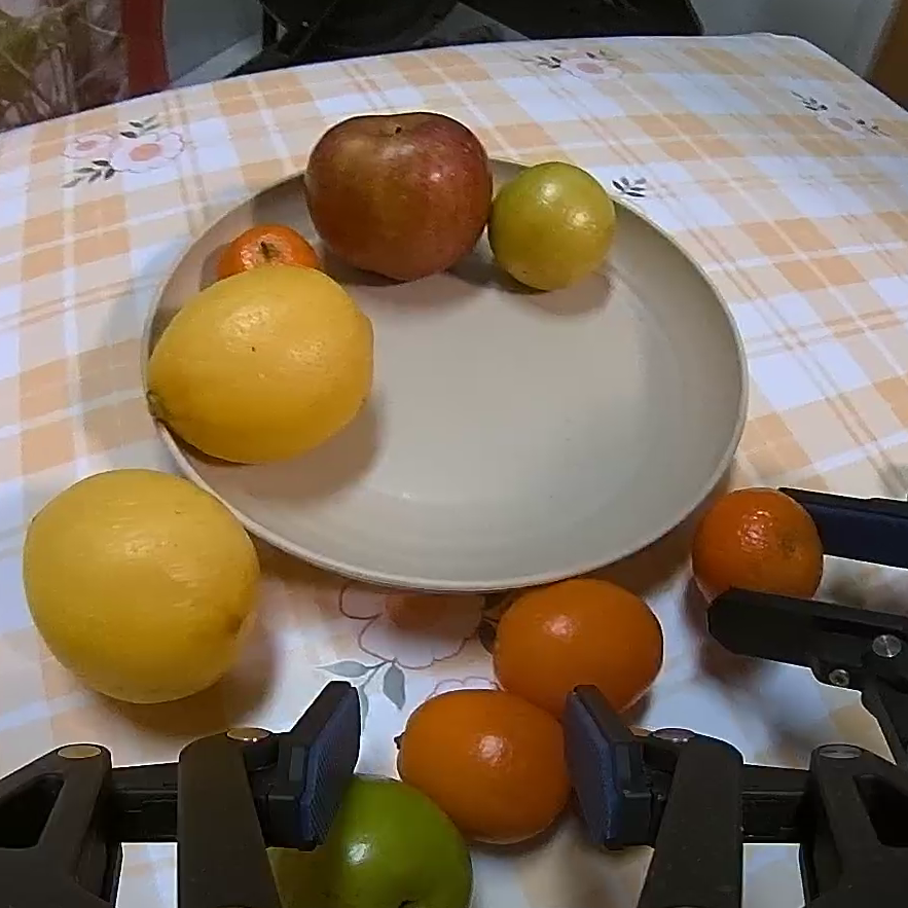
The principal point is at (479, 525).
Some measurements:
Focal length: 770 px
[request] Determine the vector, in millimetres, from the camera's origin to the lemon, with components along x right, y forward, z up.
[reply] -50, 194, 40
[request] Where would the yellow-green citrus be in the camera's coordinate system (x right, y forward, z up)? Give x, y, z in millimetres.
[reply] 34, 254, 102
